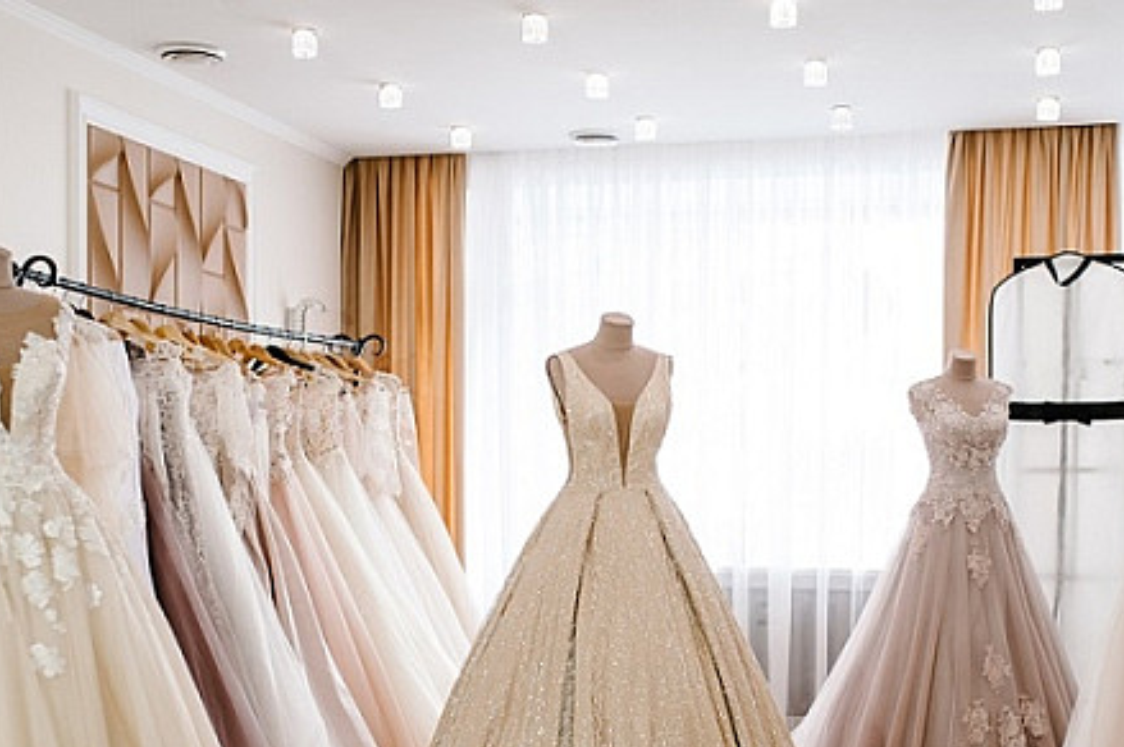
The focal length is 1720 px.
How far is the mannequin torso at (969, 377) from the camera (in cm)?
559.4
